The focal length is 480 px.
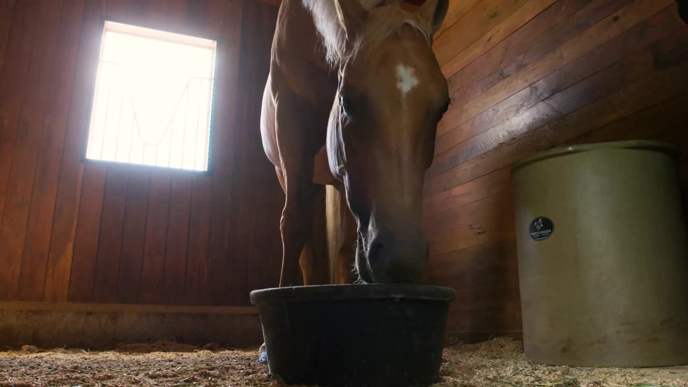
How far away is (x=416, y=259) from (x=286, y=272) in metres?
0.82

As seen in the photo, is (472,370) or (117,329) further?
(117,329)

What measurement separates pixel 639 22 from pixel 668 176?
1.80 ft

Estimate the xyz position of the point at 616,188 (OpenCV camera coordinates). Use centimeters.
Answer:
(74, -1, 131)

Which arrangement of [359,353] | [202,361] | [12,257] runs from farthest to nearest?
[12,257], [202,361], [359,353]

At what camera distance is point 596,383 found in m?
1.03

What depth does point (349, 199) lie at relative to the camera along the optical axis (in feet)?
3.90

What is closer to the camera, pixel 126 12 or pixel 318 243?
pixel 318 243

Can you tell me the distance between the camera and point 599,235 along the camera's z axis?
4.30 feet

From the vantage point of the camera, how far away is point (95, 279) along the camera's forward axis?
3039mm

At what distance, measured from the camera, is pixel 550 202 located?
4.66 feet

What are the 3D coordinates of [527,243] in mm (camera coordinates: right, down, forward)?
(564, 153, 1491)

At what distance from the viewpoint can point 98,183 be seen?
3.17 m

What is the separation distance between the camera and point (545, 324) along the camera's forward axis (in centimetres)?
140

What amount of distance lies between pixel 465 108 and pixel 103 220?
2.37m

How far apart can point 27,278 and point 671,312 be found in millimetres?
3216

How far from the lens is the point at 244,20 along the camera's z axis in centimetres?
377

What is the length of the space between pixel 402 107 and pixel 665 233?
2.61 ft

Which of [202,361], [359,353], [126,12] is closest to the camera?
[359,353]

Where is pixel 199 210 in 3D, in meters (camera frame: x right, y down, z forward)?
(-1.00, 0.12, 3.35)

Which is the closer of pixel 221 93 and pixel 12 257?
pixel 12 257

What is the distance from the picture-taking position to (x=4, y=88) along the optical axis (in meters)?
3.10

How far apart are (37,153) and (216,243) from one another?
126 centimetres
